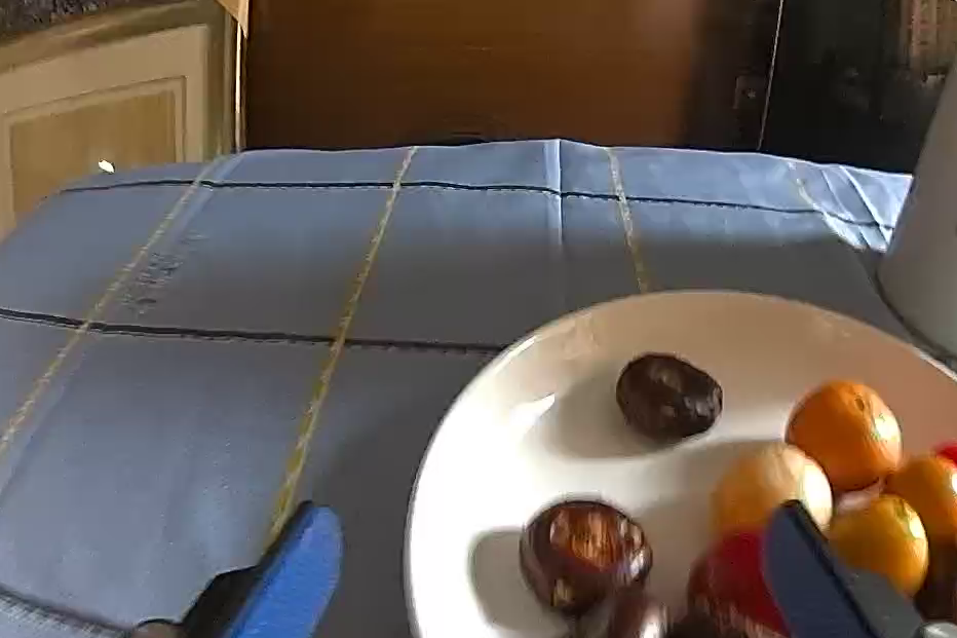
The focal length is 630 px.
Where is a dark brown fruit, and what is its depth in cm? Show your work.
Position in the image: (670, 399)
Edge pixels: (621, 376), (713, 422)
Apparent size = sqrt((713 - 621)**2 + (422 - 376)**2) = 103 px
Real size ~ 4.2 cm
Depth = focal length * real size / apparent size = 630 * 4.2 / 103 = 25.7 cm
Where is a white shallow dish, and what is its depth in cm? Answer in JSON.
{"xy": [538, 432], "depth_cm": 24.1}
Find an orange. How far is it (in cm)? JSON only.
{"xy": [846, 427], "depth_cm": 21.4}
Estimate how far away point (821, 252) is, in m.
0.401
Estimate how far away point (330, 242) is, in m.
0.365
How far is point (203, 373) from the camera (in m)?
0.269
